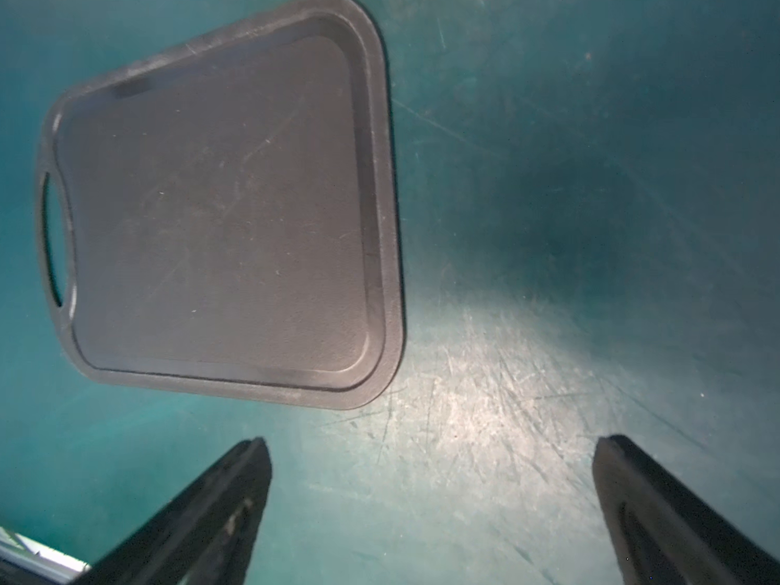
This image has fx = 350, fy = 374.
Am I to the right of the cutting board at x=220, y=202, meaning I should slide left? yes
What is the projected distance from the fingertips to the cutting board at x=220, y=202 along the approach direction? approx. 150 millimetres
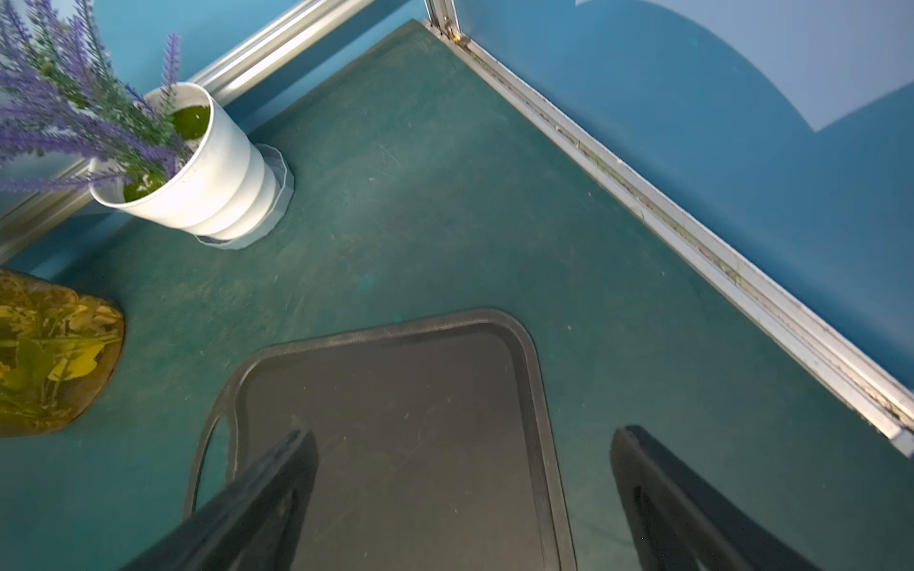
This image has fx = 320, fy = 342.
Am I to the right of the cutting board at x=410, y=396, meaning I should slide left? yes
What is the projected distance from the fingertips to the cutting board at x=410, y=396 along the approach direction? approx. 144 millimetres
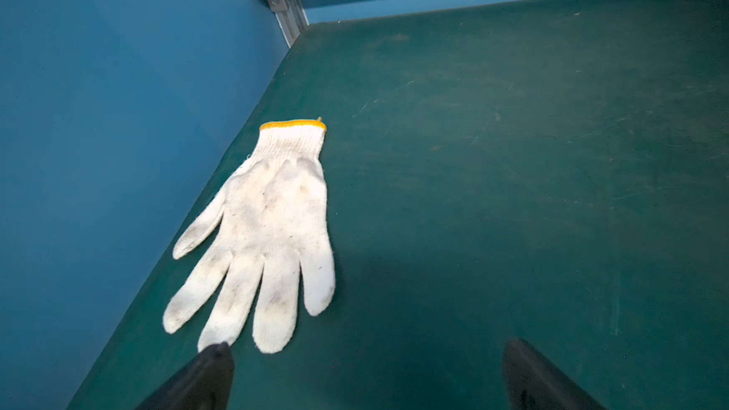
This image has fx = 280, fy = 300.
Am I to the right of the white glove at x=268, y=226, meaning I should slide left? yes
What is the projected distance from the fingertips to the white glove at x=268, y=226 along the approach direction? approx. 129 millimetres
